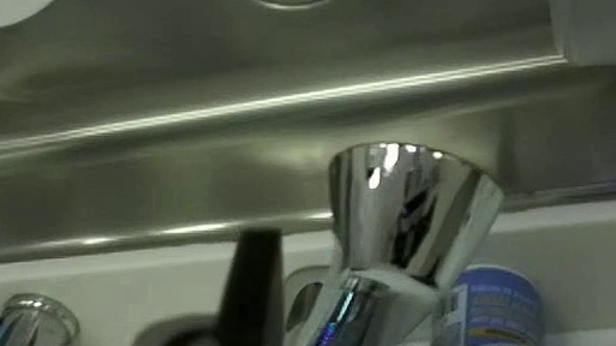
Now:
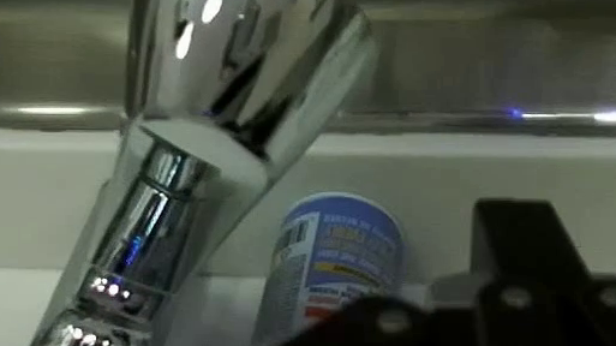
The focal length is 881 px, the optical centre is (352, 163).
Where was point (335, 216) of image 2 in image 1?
[481, 286]
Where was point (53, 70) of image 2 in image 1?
[232, 189]
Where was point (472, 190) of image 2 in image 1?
[595, 250]
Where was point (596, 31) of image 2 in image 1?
out of view
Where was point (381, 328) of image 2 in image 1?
on the gripper
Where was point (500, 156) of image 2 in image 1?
[615, 219]
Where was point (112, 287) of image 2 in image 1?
out of view
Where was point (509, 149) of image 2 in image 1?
out of view
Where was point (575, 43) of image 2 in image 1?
out of view
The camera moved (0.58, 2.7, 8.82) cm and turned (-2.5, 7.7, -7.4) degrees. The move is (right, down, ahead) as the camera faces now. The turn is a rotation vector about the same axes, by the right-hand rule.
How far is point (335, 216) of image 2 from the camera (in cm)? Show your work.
In image 1: (481, 286)
Lens distortion: small
Corrected for the turn = (481, 286) rotated by (2.5, -7.7, 7.4) degrees = (347, 254)
Parallax in y = 254 - 216 = 38 px
Pixels from centre = 254 - 163 = 91 px
Depth = (focal length * move down - pixels from centre * move ahead) / parallax = (881 * 2.7 - 91 * 8.82) / 38 = (2378.7 - 802.62) / 38 = 1576.08 / 38 = 41.5 cm
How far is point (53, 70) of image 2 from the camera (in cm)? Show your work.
In image 1: (232, 189)
Lens distortion: small
Corrected for the turn = (232, 189) rotated by (2.5, -7.7, 7.4) degrees = (109, 127)
Parallax in y = 127 - 70 = 57 px
Pixels from centre = 127 - 163 = -36 px
Depth = (focal length * move down - pixels from centre * move ahead) / parallax = (881 * 2.7 - (-36) * 8.82) / 57 = (2378.7 - (-317.52)) / 57 = 2696.22 / 57 = 47.3 cm
